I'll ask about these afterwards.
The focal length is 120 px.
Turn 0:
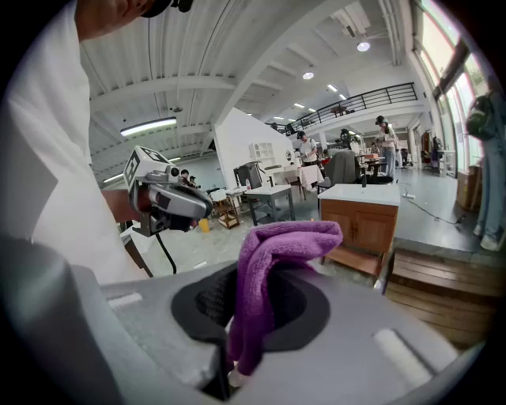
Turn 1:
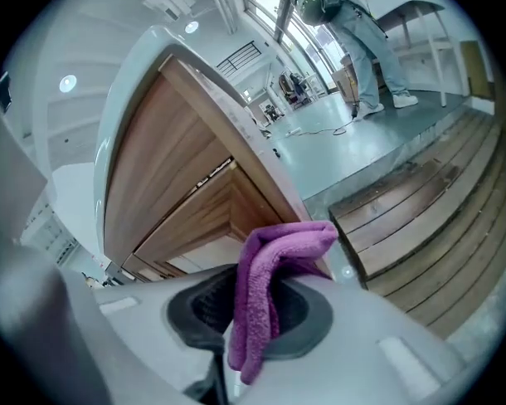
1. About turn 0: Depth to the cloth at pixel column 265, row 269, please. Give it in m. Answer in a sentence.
It's about 0.065 m away.
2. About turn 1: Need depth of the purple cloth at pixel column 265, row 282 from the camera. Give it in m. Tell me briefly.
0.069 m from the camera.
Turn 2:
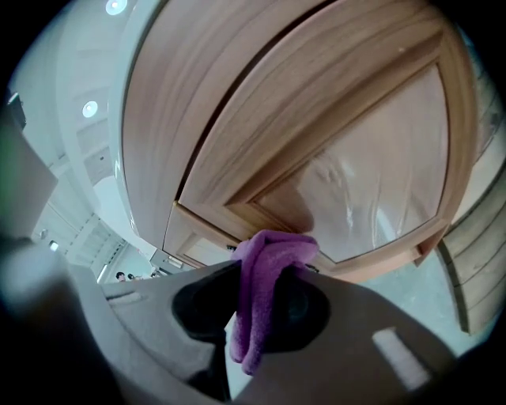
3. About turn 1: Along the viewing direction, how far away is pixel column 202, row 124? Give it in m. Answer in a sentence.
I'd say 0.069 m.
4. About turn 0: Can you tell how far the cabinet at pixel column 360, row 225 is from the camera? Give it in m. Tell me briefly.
0.734 m, roughly.
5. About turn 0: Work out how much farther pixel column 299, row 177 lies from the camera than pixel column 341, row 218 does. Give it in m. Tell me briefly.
1.657 m, approximately.
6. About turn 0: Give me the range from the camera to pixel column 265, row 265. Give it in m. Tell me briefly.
Maybe 0.065 m.
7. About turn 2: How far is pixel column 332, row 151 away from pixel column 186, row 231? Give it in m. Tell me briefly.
Best guess: 0.184 m.
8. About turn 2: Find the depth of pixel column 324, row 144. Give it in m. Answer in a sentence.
It's roughly 0.062 m from the lens.
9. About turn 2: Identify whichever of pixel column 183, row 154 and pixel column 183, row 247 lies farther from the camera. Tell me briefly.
Farther: pixel column 183, row 247
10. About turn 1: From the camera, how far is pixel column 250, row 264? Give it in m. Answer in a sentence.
That's 0.075 m.
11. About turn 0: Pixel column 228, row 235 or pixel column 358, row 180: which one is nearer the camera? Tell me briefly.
Should be pixel column 358, row 180.
